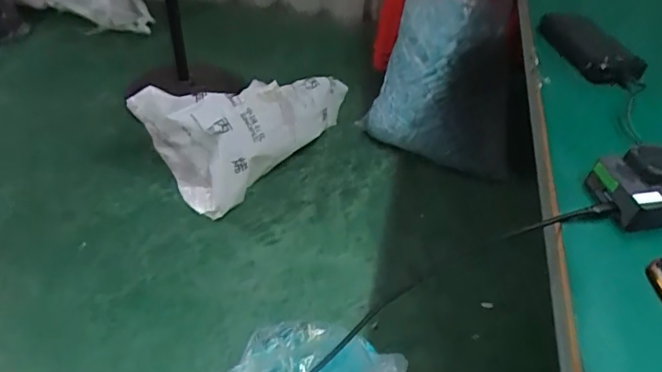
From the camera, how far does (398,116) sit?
1.447m

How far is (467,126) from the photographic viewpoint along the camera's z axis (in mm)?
1440

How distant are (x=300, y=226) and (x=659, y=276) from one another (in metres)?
1.012

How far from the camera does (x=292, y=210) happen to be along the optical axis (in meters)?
1.362

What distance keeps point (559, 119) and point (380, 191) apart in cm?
95.6

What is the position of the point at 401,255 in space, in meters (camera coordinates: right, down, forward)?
(0.189, 0.187, 1.294)

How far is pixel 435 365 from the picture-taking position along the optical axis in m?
1.112

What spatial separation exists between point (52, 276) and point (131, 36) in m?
0.943

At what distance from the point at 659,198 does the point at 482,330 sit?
0.795 metres

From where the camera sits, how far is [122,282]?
1.296m

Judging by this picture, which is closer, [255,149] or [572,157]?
[572,157]

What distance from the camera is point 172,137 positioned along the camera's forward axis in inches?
49.48

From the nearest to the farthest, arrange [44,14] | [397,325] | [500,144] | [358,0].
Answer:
[397,325]
[500,144]
[44,14]
[358,0]

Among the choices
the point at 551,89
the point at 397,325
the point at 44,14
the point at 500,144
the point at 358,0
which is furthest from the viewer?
the point at 358,0

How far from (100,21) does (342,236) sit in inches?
53.87

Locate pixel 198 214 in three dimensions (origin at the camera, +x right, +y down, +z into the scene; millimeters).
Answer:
(-373, 80, 1347)

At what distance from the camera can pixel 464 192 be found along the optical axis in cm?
152.6

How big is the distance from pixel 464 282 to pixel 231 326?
56.7 cm

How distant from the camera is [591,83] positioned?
2.009 ft

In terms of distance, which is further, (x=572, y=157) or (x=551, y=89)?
(x=551, y=89)

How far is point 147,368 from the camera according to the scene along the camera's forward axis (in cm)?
106.6

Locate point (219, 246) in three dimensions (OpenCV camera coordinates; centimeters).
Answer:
(-30.0, 16.1, 129.2)

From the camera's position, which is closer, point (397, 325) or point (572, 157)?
point (572, 157)
